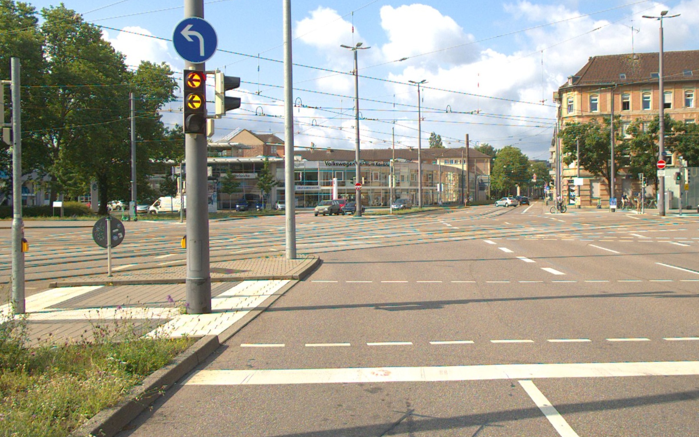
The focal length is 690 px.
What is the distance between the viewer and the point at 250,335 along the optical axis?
7.96m

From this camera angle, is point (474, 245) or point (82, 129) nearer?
point (474, 245)

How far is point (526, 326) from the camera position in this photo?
8.60 metres

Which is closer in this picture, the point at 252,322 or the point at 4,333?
the point at 4,333

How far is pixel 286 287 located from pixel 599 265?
8.75 m

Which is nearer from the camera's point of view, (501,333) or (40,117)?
(501,333)

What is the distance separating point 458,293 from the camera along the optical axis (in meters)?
11.7

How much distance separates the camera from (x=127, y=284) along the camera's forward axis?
518 inches

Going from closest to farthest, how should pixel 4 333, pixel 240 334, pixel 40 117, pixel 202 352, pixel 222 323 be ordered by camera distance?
pixel 4 333
pixel 202 352
pixel 240 334
pixel 222 323
pixel 40 117

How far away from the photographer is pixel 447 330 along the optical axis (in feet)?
27.5

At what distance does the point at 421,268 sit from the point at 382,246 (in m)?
6.26

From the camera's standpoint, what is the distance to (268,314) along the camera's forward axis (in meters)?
9.49

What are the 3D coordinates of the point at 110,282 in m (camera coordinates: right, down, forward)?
(-4.46, 1.15, 13.15)

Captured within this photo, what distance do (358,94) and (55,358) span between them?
5297 centimetres

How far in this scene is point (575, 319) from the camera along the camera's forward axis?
9.21m

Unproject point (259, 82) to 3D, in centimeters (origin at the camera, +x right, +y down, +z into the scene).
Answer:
(-351, -506, 2699)

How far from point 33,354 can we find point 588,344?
5.63m

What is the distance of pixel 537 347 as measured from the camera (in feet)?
24.0

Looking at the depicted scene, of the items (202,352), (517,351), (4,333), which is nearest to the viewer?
(4,333)

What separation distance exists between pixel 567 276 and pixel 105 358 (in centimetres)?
1077

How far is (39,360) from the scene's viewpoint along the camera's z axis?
6497mm

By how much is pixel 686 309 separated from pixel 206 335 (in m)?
6.94

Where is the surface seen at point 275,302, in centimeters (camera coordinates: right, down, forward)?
(-113, 123, 1067)
